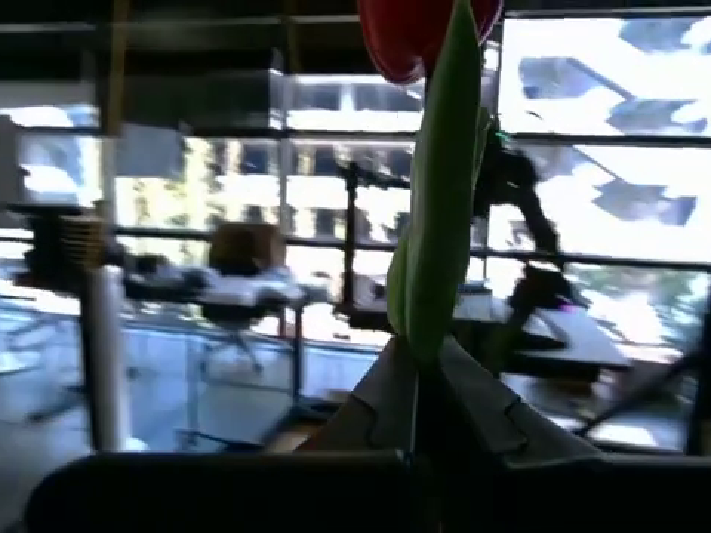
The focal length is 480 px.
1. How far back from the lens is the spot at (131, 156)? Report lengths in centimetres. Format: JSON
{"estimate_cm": 333.0}
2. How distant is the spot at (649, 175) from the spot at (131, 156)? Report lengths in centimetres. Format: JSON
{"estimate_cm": 356.6}
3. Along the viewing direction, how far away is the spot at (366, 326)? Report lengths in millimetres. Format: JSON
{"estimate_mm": 1296}
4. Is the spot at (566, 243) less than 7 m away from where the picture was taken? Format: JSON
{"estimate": true}
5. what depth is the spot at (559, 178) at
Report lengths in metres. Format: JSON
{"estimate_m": 3.359}
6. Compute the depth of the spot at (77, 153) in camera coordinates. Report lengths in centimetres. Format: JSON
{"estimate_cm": 380.4}
